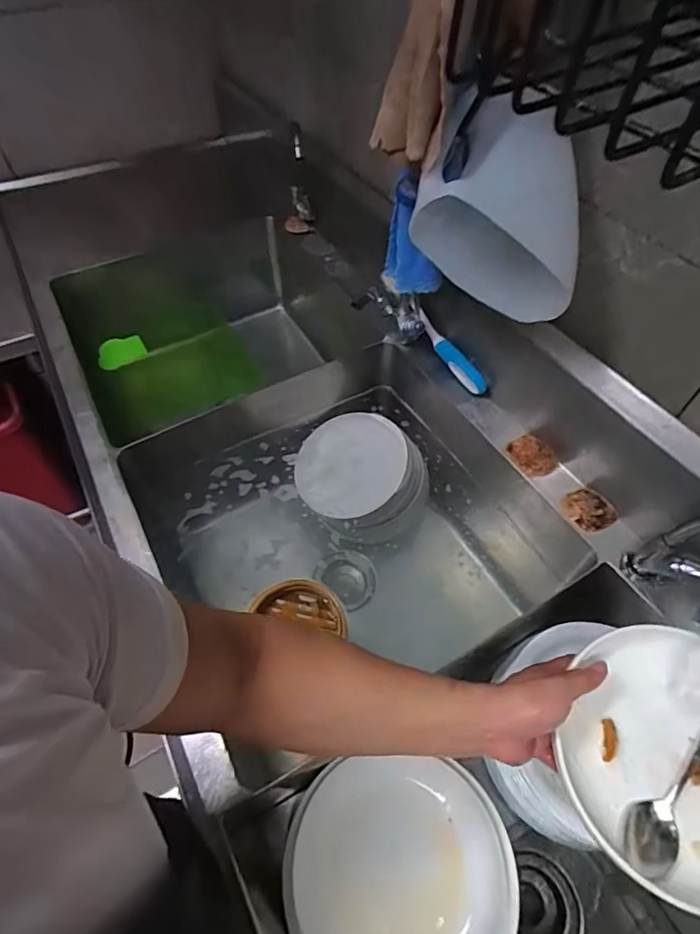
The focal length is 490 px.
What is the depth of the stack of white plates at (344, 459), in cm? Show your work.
Opposite edges: (294, 466), (408, 466)
Physical size: about 21.0 cm
Size in the image = 408 - 294 = 114 px
Depth = focal length * physical size / size in the image = 490 * 21.0 / 114 = 90.3 cm
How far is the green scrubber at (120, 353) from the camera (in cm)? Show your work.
Opposite edges: (98, 361), (144, 343)
Physical size: about 10.3 cm
Size in the image = sqrt((144 - 98)^2 + (361 - 343)^2) = 49 px
Depth = focal length * physical size / size in the image = 490 * 10.3 / 49 = 103.0 cm
